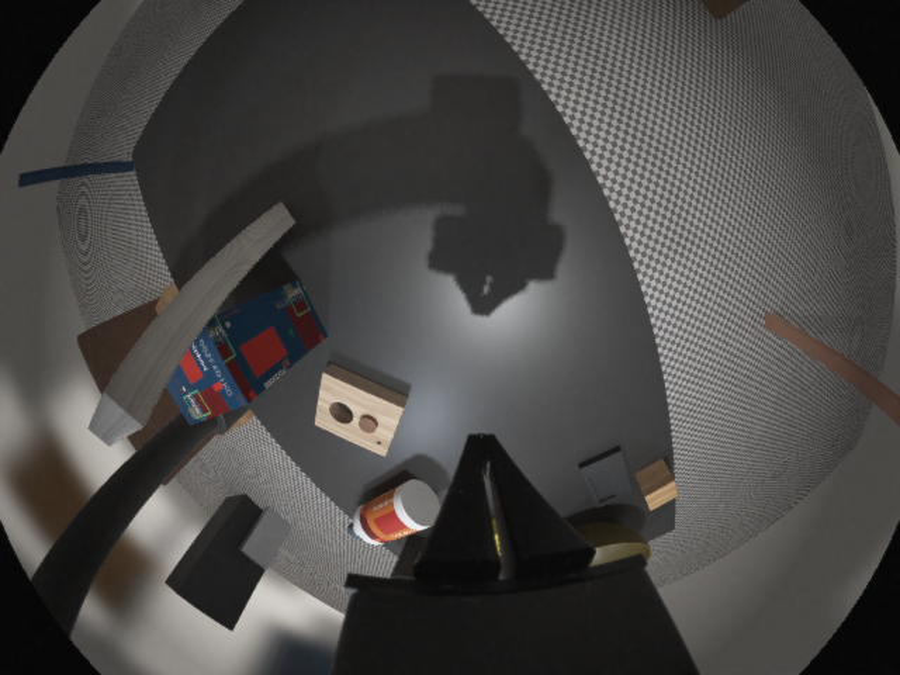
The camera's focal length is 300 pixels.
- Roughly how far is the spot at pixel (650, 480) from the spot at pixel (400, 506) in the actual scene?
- Roughly 31.8 centimeters
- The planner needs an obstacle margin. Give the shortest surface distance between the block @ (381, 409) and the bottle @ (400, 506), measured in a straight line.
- Roughly 4.7 centimeters
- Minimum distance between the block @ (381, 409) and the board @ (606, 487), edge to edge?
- Roughly 22.1 centimeters
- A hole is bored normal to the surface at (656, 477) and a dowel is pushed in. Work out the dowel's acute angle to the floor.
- Roughly 0°
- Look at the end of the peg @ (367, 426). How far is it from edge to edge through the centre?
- Roughly 2.1 centimeters
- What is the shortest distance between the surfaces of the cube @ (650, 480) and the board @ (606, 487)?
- Roughly 1.0 centimeters
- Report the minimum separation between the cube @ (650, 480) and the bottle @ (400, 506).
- Roughly 26.4 centimeters
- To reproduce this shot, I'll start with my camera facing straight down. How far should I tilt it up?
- Roughly 23°
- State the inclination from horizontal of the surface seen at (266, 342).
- Roughly 90°
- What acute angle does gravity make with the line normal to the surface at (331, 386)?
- Roughly 1°
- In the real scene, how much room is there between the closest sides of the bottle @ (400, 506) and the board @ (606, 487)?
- Roughly 18.4 centimeters
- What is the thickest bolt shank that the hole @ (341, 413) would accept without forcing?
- Roughly 3.0 centimeters
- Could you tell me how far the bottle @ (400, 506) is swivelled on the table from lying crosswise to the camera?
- Roughly 44°
